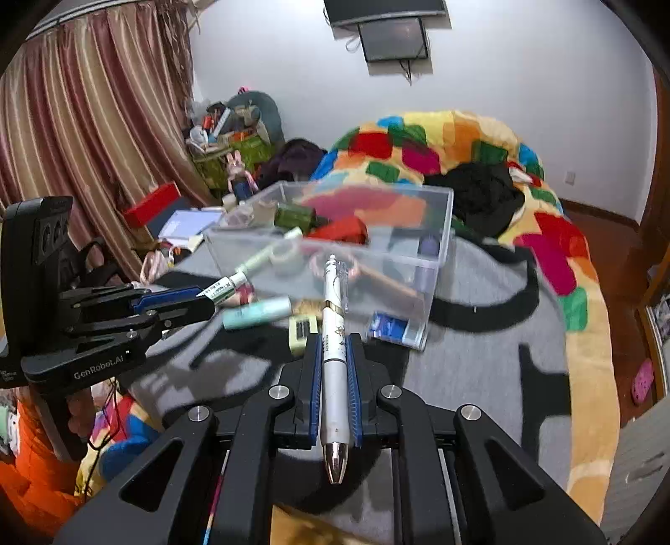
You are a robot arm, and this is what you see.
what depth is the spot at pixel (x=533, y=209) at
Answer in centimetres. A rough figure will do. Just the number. 50
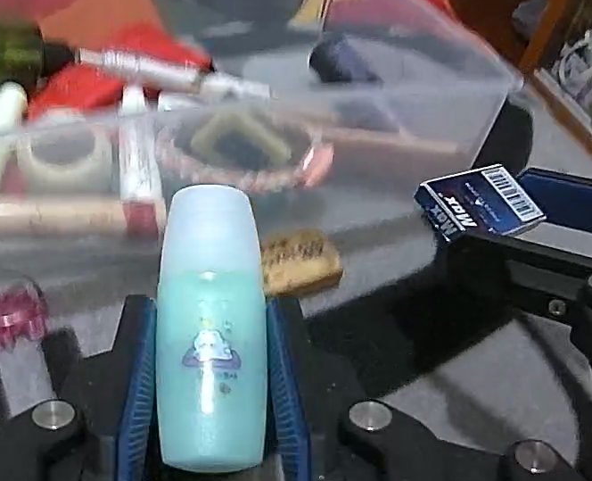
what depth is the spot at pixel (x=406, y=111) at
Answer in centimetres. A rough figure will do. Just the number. 19
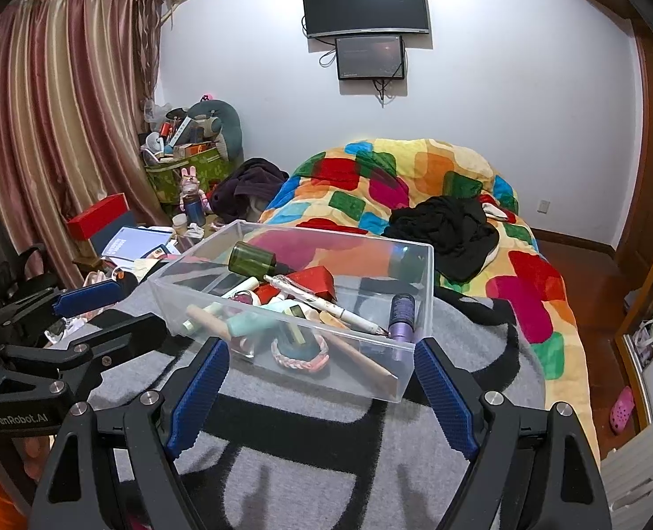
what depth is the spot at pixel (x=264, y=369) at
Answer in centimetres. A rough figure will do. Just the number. 23
